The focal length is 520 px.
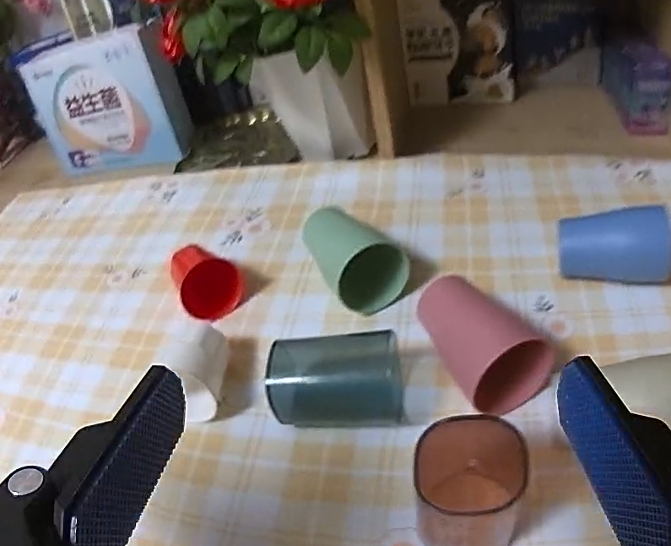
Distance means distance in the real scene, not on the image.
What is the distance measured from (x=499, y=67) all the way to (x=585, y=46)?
0.172 m

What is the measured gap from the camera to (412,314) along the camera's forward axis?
1.512 ft

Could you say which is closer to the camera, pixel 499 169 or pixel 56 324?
pixel 56 324

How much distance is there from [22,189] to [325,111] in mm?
689

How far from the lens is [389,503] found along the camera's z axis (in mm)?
335

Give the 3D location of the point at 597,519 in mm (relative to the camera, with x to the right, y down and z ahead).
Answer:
(171, 168, 289)

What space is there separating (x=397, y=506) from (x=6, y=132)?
1211mm

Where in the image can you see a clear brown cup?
[470,488]

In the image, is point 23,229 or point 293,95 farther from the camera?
point 23,229

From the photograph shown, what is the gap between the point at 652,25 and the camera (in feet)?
2.035

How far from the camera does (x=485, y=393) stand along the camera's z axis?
0.375m

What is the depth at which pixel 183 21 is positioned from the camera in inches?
20.75

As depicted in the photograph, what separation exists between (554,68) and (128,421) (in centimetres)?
87.7

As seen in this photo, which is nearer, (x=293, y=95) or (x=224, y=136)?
(x=293, y=95)

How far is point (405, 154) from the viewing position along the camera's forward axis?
704 millimetres

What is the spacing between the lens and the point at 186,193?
2.288ft

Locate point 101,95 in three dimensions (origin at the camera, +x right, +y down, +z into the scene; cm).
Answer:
(-38.7, -28.3, 76.0)

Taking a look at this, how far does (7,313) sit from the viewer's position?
1.874 feet
